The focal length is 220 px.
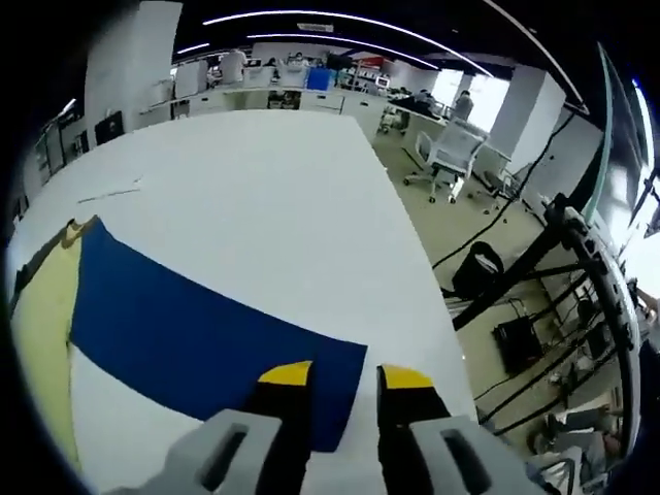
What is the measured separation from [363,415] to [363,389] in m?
0.019

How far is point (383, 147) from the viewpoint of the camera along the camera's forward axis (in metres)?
2.778

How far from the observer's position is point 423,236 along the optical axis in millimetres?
1530

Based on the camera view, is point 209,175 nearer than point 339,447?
No

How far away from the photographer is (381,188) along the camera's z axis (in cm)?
32.4

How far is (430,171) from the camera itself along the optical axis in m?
2.227

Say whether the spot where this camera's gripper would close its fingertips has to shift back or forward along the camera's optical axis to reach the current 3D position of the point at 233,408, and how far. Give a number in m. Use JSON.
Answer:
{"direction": "back", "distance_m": 0.022}

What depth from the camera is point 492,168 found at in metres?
2.249

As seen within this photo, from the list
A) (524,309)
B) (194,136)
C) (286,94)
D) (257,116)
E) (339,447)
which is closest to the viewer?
(339,447)

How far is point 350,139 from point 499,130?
3862 millimetres

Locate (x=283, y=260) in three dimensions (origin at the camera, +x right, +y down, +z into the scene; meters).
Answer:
(-0.053, -0.003, 0.196)

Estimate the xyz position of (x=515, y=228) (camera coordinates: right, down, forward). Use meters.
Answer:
(2.245, -0.460, 2.112)

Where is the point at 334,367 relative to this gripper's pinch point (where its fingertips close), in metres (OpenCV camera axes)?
(-0.015, 0.017, 0.013)

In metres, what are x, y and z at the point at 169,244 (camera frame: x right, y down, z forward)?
(-0.184, -0.021, 0.180)

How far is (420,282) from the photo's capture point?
209mm

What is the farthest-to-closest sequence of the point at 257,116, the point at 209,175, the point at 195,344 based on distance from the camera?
the point at 257,116, the point at 209,175, the point at 195,344

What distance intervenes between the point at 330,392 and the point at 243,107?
2.934 meters

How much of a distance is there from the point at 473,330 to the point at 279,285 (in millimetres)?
1313

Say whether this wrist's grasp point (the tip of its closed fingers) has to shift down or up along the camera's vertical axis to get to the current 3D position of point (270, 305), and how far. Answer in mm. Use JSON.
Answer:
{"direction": "up", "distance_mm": 22}

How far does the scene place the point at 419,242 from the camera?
0.252 m

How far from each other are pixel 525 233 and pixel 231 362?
3.275 m

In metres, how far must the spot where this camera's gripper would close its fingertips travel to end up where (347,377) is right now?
0.026

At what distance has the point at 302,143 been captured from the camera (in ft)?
1.333

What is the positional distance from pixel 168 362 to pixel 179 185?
0.269 m

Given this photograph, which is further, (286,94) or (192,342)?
(286,94)

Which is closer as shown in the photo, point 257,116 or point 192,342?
point 192,342

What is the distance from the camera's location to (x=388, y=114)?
3530 mm
